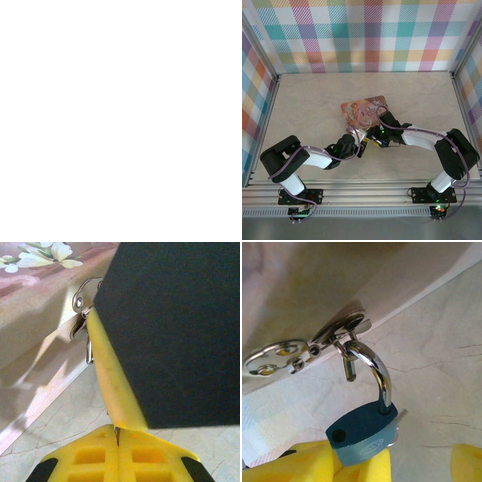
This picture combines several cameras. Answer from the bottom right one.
<question>Where does the padlock near (360, 434) sit laterally compared with the fingertips? No need to be exact.</question>
<answer>That's 1 cm left.</answer>
<question>How far from the camera would you say the padlock near (360, 434) is? No need to be exact.</question>
<answer>I'd estimate 7 cm.</answer>
